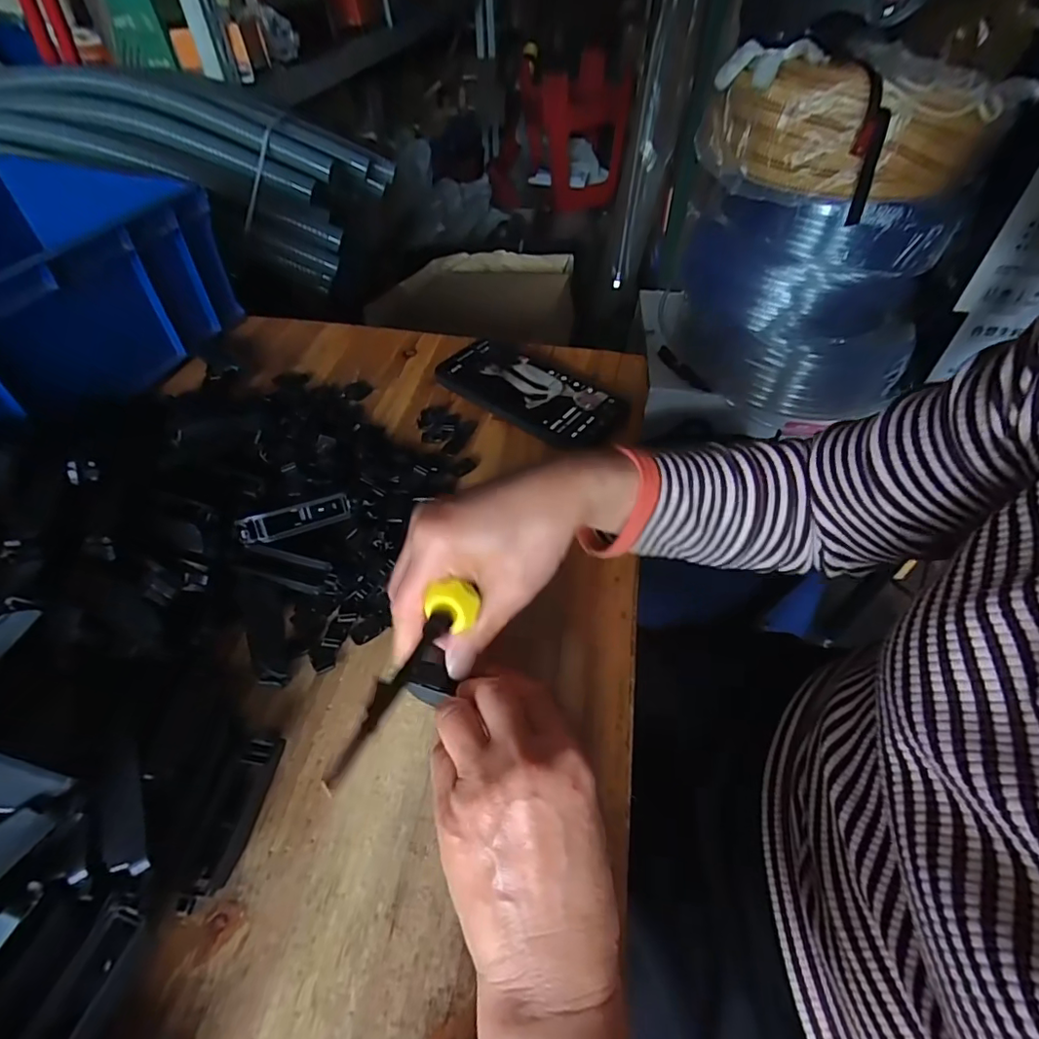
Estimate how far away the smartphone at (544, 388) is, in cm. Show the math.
Edge pixels: (457, 352), (614, 437)
Actual size parallel to the image plane ~ 15.7 cm
Apparent size = sqrt((614 - 457)**2 + (437 - 352)**2) = 179 px
Focal length ~ 540 px
Depth = focal length * actual size / apparent size = 540 * 15.7 / 179 = 47.4 cm
